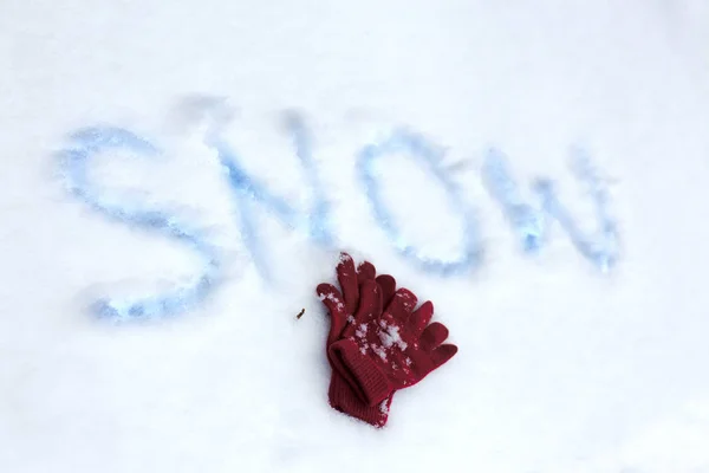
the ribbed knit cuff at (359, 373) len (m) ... 0.09
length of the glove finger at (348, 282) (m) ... 0.08
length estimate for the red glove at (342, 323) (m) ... 0.21
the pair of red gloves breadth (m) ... 0.15
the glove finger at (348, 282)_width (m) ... 0.02
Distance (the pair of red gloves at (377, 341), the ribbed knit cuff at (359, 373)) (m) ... 0.07
